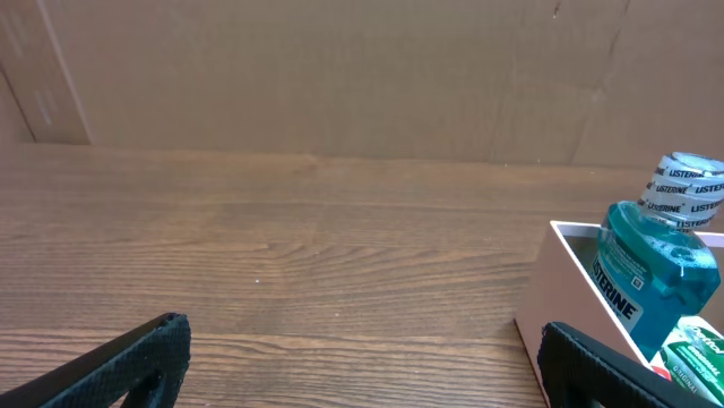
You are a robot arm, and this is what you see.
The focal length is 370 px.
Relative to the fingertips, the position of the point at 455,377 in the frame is lower.
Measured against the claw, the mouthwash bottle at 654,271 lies right.
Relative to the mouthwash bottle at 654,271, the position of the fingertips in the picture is lower.
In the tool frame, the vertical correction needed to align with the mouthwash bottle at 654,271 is 4.7cm down.
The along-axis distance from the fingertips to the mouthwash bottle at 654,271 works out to 9.1cm.
